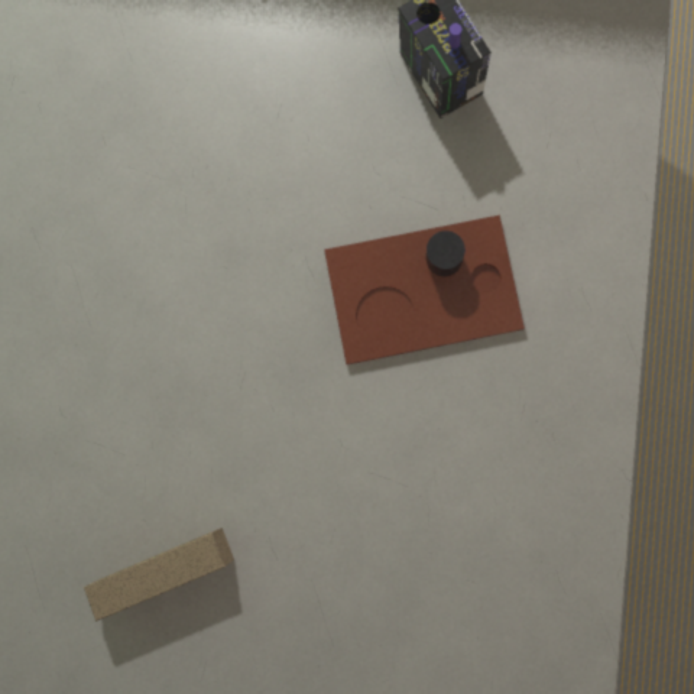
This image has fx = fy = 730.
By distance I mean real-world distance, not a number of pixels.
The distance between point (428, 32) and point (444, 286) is 207 mm.
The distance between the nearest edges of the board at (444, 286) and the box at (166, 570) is 174 mm.
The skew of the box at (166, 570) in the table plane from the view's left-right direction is 22 degrees.
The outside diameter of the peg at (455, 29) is 9 mm.
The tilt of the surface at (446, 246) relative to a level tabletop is 0 degrees.
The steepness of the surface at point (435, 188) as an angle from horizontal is 0 degrees.
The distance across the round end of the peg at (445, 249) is 32 mm.
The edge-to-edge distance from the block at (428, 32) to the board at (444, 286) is 100 mm.
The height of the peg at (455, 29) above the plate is 20 mm.
